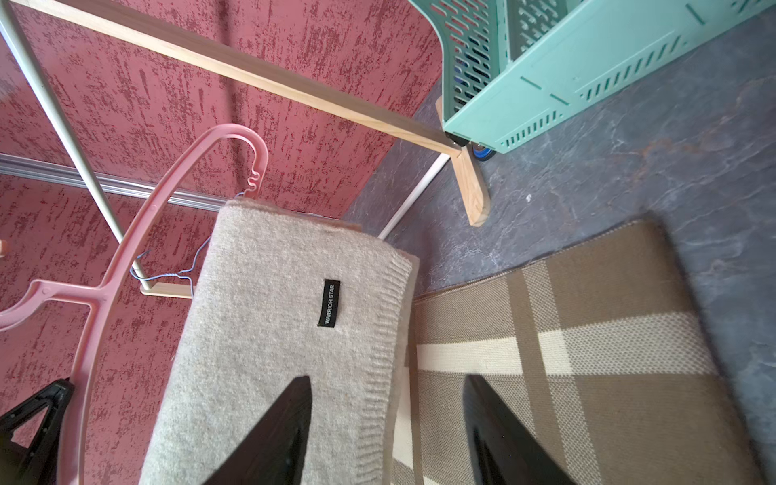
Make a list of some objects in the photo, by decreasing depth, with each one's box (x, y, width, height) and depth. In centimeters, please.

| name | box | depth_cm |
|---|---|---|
| beige knit scarf | [140, 201, 277, 284] | 29.2 |
| wooden clothes rack | [10, 0, 480, 297] | 22.2 |
| teal plastic basket | [409, 0, 367, 153] | 20.5 |
| brown plaid blanket | [392, 221, 369, 264] | 19.6 |

